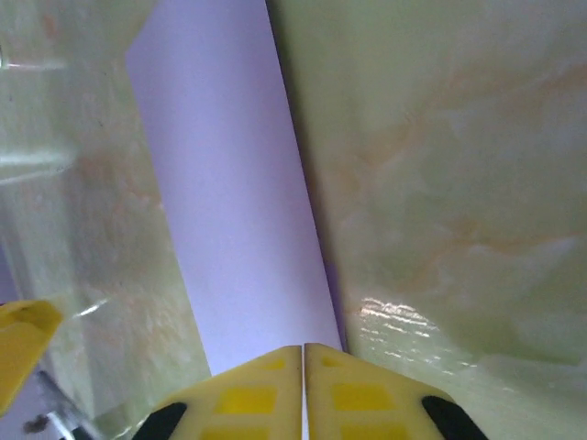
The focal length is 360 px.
<question>How far does the camera sit from the surface at x=189, y=250?</question>
<answer>~0.171 m.</answer>
<question>How far does the camera sit from the surface at x=447, y=84?</question>
<answer>~0.080 m.</answer>
<question>How far does the camera sit from the surface at x=41, y=295?</question>
<answer>~0.436 m.</answer>
<question>How far does the camera sit from the surface at x=137, y=138?</question>
<answer>~0.180 m.</answer>
